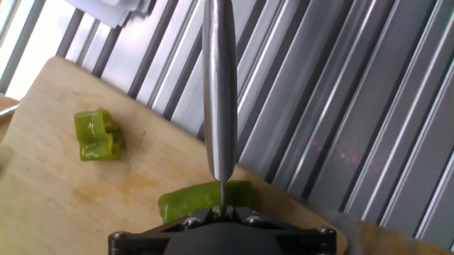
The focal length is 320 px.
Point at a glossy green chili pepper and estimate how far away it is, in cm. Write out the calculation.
Location: (98, 131)
Endpoints: (96, 110), (103, 159)
Size in the image = √((103 − 96)² + (159 − 110)²) = 49 px
Real size ≈ 4.3 cm
Depth = focal length × real size ÷ size in the image = 320 × 4.3 ÷ 49 = 28.1 cm
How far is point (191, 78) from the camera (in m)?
0.319
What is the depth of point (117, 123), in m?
0.299
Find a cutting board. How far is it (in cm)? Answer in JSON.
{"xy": [72, 200], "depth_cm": 30.0}
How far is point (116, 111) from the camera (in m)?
0.298
